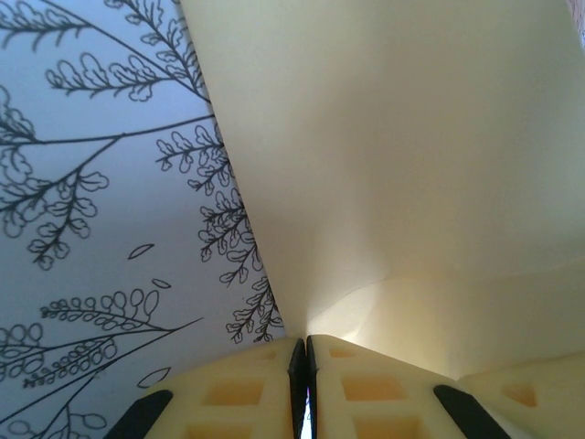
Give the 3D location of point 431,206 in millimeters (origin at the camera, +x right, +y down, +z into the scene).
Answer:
(40, -4, 104)

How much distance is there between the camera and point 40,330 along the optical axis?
61 millimetres

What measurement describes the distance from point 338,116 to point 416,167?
2.9 cm

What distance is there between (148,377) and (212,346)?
0.014 meters

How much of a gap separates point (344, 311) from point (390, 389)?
32mm

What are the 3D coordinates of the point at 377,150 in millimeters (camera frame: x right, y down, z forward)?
(21, -18, 92)

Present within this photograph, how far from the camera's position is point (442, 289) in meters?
0.112

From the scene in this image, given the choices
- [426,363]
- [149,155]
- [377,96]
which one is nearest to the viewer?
[149,155]

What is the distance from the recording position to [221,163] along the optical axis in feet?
0.241

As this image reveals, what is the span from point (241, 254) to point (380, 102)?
51mm

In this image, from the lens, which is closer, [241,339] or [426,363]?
[241,339]

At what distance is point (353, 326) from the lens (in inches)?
3.91

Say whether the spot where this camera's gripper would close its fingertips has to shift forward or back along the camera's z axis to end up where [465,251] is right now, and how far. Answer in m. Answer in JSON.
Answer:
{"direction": "forward", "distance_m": 0.020}

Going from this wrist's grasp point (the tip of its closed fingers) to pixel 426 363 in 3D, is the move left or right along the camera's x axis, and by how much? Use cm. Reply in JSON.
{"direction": "right", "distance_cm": 4.0}

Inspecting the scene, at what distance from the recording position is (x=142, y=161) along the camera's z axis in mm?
65

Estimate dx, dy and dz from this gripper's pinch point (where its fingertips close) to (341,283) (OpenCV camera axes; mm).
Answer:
(10, -17, 1)

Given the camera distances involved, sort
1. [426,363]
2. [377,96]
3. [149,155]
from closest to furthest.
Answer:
[149,155], [377,96], [426,363]

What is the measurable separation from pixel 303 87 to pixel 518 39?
0.073m

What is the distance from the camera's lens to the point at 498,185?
0.113m

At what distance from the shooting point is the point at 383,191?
96 millimetres

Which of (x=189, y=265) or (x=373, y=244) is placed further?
(x=373, y=244)

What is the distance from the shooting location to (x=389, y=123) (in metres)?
0.092

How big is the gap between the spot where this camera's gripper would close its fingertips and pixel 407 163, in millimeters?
58

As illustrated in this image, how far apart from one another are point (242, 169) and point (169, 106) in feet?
0.062

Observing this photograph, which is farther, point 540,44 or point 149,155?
point 540,44

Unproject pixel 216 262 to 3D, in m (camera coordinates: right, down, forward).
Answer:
(-0.017, 0.009, 0.076)

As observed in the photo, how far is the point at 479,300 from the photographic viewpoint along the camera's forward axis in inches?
4.63
